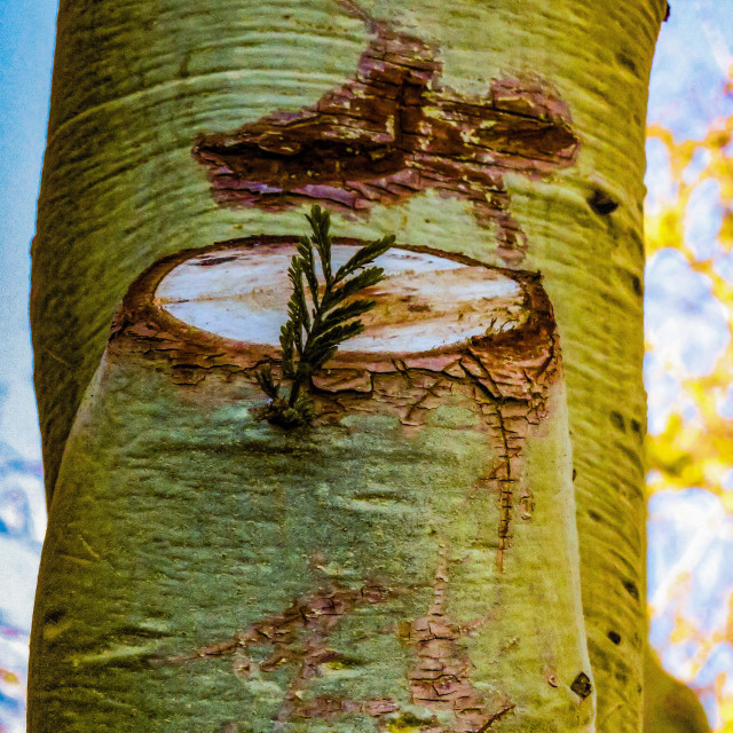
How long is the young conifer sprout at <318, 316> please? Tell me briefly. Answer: The object referred to as the young conifer sprout at <318, 316> is roughly 6.3 cm long.
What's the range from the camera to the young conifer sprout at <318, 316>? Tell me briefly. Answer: The estimated depth of the young conifer sprout at <318, 316> from the camera is 37.4 cm.
